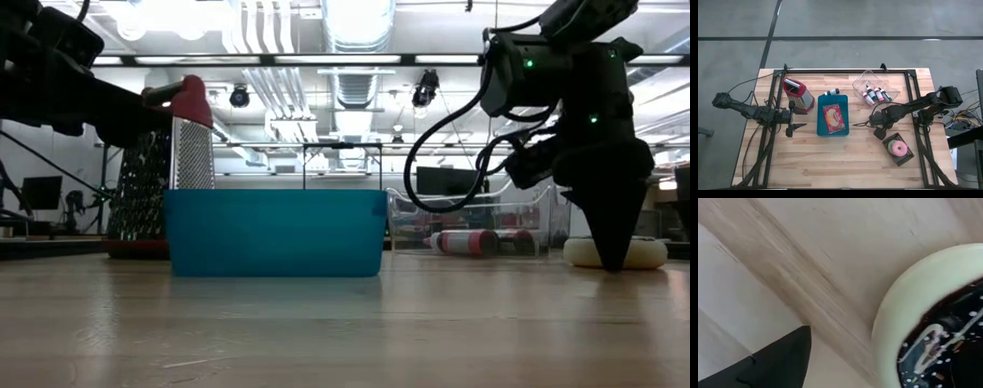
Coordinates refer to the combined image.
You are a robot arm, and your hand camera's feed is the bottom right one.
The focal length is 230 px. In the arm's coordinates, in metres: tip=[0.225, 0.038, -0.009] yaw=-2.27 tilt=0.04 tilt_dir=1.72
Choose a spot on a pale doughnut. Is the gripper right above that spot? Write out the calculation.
Pale doughnut: pixel (952, 307)
Spot straight below the gripper: (882, 337)
Gap right in the picture ~ 0.019 m
Gap up in the picture ~ 0.028 m
Picture right, in the arm's axes = (cos(yaw), sin(yaw)) = (cos(-2.27), sin(-2.27)) = (-0.644, -0.765)
Picture up, in the arm's axes = (-sin(yaw), cos(yaw)) = (0.765, -0.644)
Move = gap right * picture right + gap up * picture up = 0.019 * (-0.644, -0.765) + 0.028 * (0.765, -0.644) = (0.009, -0.033) m
New position = tip + move = (0.225, 0.038) + (0.009, -0.033) = (0.234, 0.005) m
Distance to move = sqrt(0.009**2 + (-0.033)**2) = 0.034 m
Lined up (within 0.02 m)? 0.034 >= 0.02, so no
